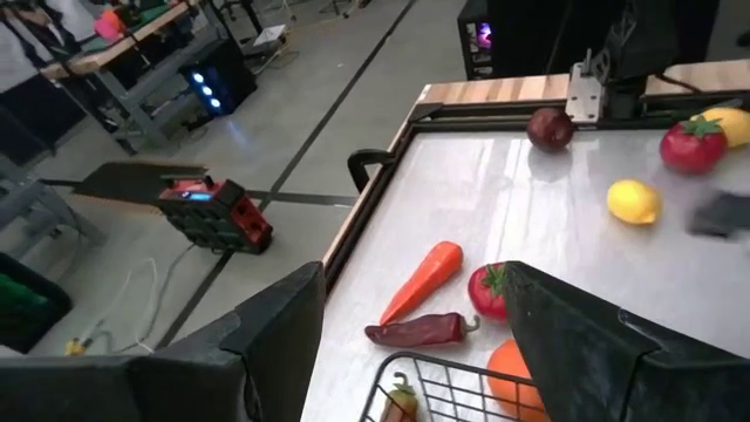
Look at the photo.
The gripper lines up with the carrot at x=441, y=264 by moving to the right.
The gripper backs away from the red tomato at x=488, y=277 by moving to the left.
